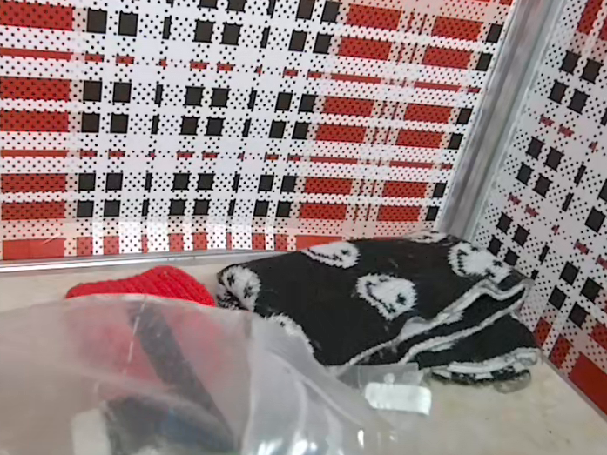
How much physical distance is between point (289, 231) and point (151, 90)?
267 mm

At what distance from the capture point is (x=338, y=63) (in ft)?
2.27

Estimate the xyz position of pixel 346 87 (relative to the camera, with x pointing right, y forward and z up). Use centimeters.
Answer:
(4.6, 71.3, 15.8)

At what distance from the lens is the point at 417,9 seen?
69.9cm

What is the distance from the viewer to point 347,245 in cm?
65.3

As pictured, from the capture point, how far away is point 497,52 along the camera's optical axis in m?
0.78

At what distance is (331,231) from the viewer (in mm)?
812

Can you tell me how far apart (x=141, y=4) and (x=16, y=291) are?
0.30 metres

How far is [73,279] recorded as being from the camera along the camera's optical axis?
1.989ft

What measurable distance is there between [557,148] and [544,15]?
0.492 feet

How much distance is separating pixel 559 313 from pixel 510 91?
0.27 meters

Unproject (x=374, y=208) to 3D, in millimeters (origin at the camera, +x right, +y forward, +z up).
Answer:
(90, 823, 26)

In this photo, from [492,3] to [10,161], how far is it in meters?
0.58

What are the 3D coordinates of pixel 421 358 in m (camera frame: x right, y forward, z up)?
(0.105, 0.564, -0.113)

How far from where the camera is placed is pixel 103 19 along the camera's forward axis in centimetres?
54.9

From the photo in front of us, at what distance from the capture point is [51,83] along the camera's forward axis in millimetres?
559

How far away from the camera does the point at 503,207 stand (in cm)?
82.6

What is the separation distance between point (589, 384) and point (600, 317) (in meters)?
0.08
